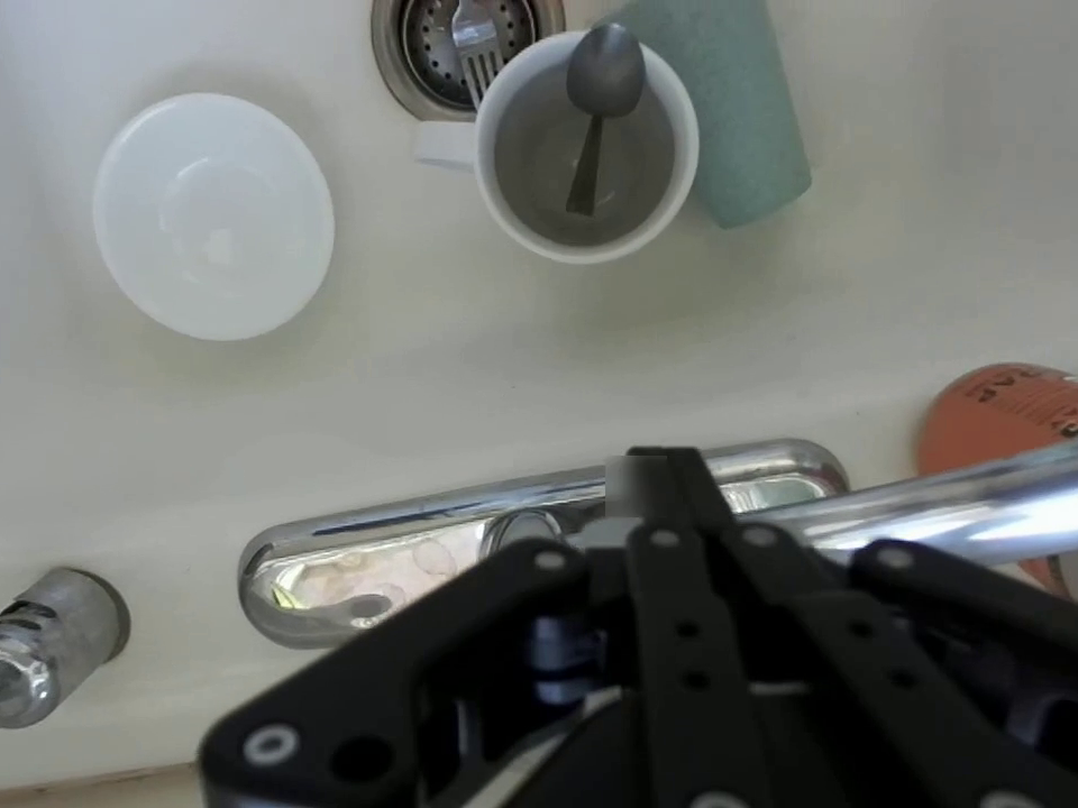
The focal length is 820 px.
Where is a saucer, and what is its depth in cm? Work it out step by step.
Position in the image: (213, 217)
Edges: (124, 127), (303, 306)
Size in pixels = √((303 - 124)² + (306 - 127)²) = 253 px
True size ≈ 14.0 cm
Depth = focal length × true size / size in pixels = 820 × 14.0 / 253 = 45.4 cm
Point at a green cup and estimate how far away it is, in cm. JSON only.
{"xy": [731, 112], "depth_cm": 42.3}
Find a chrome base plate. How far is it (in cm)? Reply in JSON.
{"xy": [423, 562], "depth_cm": 33.8}
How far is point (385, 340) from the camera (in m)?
0.51
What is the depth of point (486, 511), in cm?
33.6
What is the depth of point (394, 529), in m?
0.34
